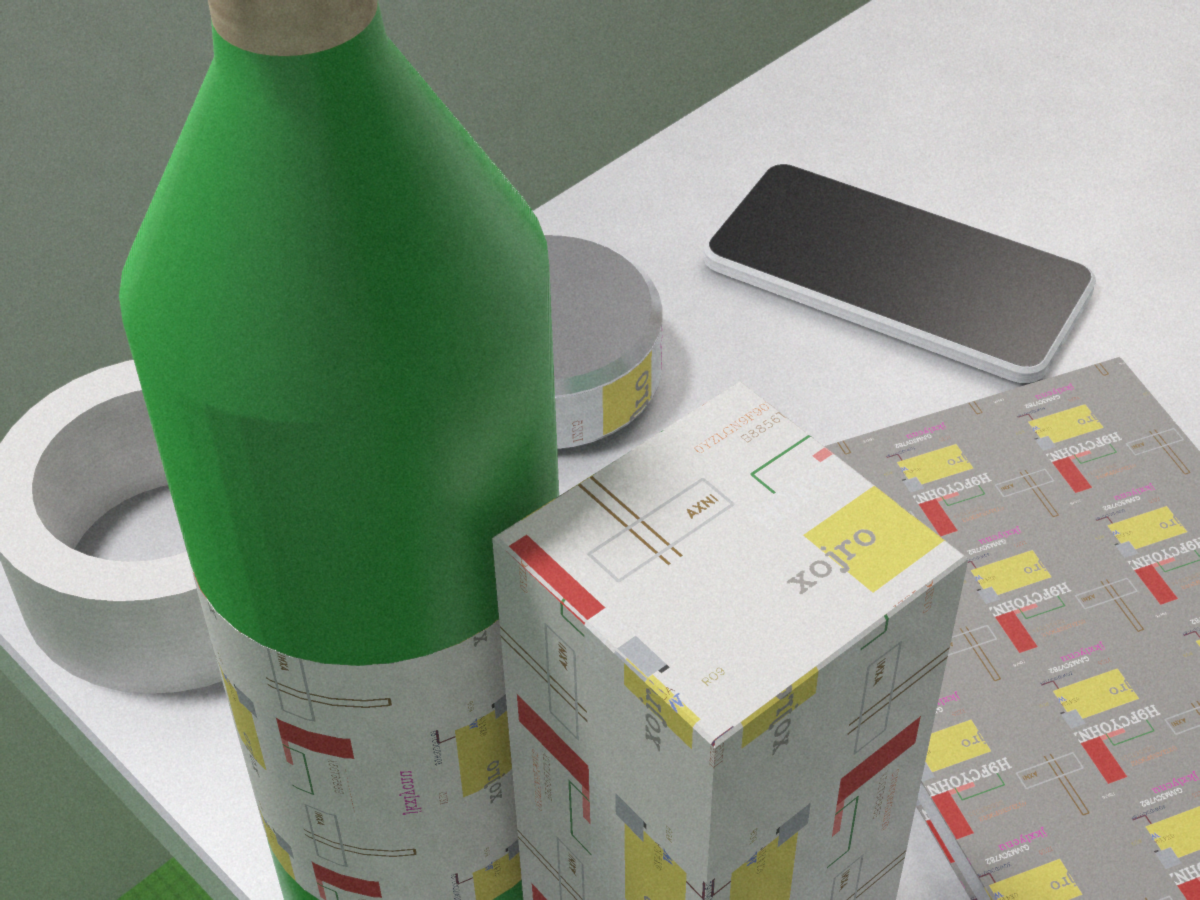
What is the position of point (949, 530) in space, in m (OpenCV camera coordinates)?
(0.117, 0.027, 0.611)

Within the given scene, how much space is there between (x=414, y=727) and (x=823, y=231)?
36.3cm

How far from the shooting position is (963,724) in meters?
0.558

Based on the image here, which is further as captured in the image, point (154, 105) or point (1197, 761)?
point (154, 105)

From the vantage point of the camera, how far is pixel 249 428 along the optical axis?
13.79 inches

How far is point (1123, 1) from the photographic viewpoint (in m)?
0.847

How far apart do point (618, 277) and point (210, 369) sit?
0.334 meters

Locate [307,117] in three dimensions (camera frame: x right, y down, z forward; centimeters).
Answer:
(-5.2, -6.0, 32.7)

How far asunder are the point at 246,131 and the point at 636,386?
332 mm

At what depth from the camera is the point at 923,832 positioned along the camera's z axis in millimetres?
549

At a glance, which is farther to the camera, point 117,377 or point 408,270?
point 117,377

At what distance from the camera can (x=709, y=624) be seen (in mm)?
364

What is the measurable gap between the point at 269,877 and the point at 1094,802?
0.245 metres

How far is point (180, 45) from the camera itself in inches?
39.65

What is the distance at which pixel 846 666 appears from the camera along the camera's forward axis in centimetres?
36.5

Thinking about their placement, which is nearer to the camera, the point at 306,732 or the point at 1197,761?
the point at 306,732

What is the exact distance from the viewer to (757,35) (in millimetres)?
1404

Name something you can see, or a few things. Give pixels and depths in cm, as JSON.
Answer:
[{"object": "phone", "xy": [902, 271], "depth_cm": 70.9}]
